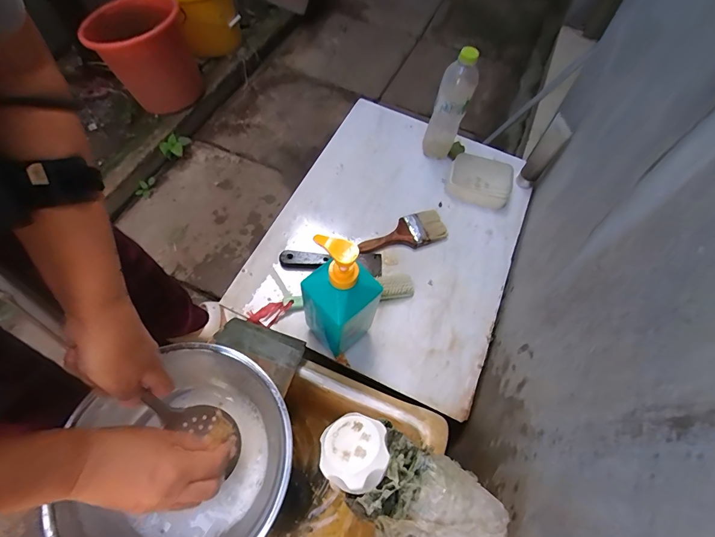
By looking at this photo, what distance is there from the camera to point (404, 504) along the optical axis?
0.23 meters

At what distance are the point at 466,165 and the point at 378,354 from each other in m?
0.47

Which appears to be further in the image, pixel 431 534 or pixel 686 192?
pixel 686 192

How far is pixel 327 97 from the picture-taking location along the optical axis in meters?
1.45

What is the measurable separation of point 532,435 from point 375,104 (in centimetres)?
78.7

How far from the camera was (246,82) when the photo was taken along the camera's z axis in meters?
1.47

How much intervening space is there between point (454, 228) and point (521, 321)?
27.2cm

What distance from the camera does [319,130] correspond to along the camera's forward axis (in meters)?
1.32

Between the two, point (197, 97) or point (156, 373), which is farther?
point (197, 97)

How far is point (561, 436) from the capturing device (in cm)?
30.2

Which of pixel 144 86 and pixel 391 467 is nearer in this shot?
pixel 391 467

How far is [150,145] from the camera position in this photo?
1.20 m

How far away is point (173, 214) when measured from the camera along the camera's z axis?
1.17 m

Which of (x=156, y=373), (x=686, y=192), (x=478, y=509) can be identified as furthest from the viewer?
(x=156, y=373)

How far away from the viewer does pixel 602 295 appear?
329 mm

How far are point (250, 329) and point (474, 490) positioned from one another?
410 mm

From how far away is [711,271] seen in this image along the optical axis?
0.22 m

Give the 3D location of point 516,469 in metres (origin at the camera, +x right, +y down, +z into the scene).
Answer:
(0.156, 0.197, 0.360)

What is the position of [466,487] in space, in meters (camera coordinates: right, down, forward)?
(0.068, 0.137, 0.230)

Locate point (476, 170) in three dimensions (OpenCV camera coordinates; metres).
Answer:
(0.265, -0.217, 0.815)

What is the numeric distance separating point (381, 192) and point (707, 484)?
2.137 ft

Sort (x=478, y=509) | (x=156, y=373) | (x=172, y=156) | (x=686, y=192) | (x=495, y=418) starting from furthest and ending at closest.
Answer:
(x=172, y=156) > (x=495, y=418) > (x=156, y=373) > (x=686, y=192) > (x=478, y=509)

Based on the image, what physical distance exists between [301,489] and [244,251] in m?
0.68
